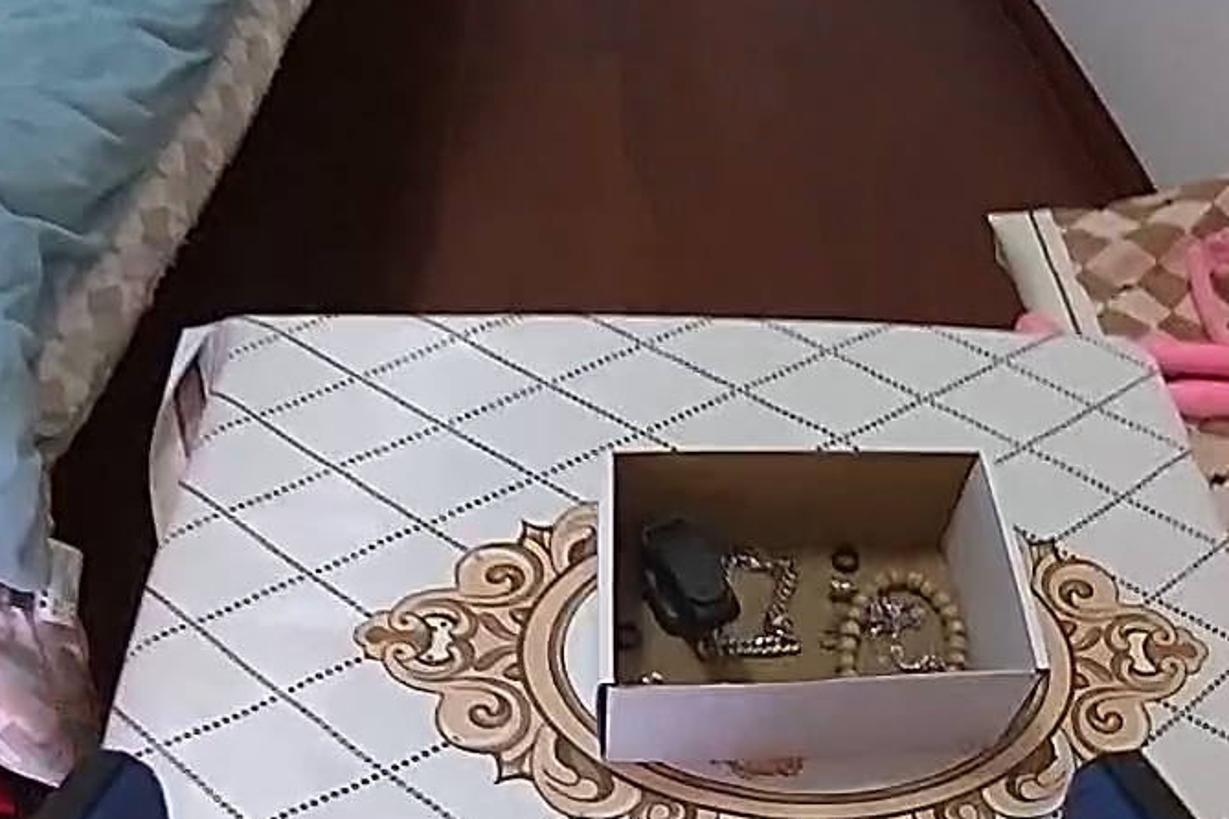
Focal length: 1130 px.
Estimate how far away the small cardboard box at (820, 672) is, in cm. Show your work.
True span ≈ 15.4 cm
Edge pixels: (820, 454), (820, 790)
Span in pixels = 790 − 454 = 336 px
Depth = focal length × true span / span in pixels = 1130 × 15.4 / 336 = 51.8 cm
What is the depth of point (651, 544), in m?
0.498
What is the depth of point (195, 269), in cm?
139.0
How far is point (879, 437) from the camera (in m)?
0.609
